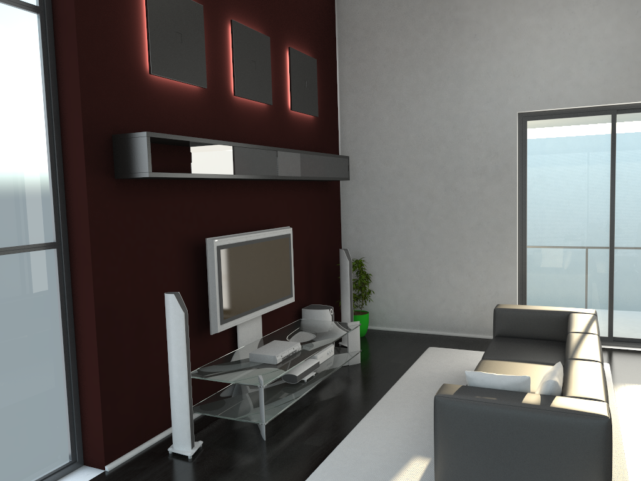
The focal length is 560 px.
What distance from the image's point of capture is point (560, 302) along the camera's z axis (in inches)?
257

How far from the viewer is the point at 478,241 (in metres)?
6.75

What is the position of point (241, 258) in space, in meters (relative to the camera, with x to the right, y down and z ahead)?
(-0.70, 0.16, 4.93)

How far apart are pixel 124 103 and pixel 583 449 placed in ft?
11.7

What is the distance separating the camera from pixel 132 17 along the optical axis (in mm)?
3974

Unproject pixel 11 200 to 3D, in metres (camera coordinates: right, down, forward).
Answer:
(-1.88, -0.25, 3.37)

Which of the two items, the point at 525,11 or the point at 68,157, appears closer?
the point at 68,157

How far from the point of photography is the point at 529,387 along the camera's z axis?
10.6 feet

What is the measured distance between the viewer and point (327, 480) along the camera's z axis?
3.56 metres

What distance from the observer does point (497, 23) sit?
6435mm

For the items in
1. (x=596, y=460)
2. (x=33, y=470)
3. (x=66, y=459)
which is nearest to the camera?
(x=596, y=460)

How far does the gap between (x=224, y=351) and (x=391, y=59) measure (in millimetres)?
4220

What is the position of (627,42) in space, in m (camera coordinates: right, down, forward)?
(3.27, -2.11, 5.91)

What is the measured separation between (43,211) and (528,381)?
3.17m

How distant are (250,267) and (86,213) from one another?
5.68ft

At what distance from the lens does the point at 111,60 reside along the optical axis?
12.5 ft

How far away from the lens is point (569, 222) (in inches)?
252

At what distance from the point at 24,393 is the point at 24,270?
0.76 m

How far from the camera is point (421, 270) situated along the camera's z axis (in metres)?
7.08

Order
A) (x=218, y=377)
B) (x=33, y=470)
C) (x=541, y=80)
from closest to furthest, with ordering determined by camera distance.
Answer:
1. (x=33, y=470)
2. (x=218, y=377)
3. (x=541, y=80)

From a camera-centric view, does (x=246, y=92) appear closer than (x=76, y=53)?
No

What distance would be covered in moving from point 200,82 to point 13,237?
6.52ft
